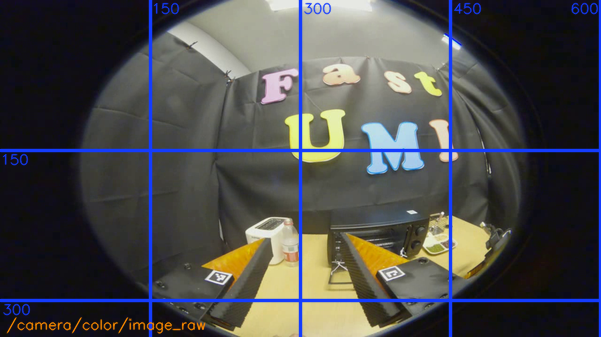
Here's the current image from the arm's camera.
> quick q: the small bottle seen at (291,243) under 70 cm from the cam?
Yes.
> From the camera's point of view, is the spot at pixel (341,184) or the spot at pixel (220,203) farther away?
spot at pixel (220,203)
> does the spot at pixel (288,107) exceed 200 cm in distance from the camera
No.
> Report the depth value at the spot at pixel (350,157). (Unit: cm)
80.2
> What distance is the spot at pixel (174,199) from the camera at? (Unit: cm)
59.3
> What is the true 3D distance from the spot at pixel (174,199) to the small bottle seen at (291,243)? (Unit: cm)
67.6
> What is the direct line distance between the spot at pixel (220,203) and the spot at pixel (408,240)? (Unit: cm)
109.9
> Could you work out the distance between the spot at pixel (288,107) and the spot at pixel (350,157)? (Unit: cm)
55.9
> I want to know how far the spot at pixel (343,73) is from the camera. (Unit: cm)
87.1
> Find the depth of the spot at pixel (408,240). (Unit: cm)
37.6
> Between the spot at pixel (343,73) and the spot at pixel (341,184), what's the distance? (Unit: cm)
91.9
